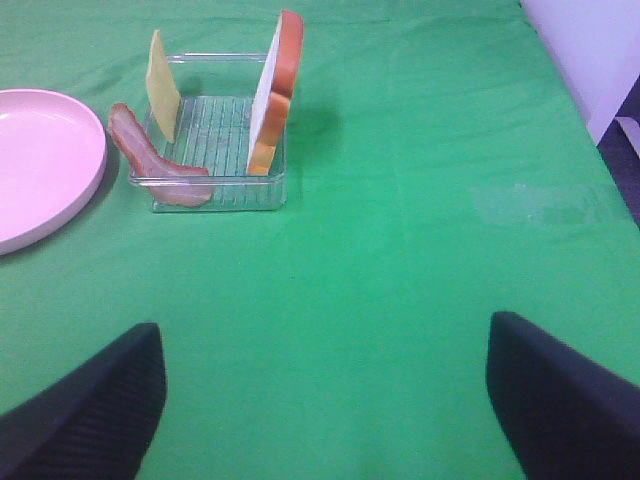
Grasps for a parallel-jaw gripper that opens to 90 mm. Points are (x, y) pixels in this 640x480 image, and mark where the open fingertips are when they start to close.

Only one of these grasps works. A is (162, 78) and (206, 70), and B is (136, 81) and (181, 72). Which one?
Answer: B

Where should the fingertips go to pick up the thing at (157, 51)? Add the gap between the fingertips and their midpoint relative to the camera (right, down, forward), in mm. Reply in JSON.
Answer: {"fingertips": [[139, 80], [177, 81]], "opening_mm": 37, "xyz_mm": [-160, -140, 498]}

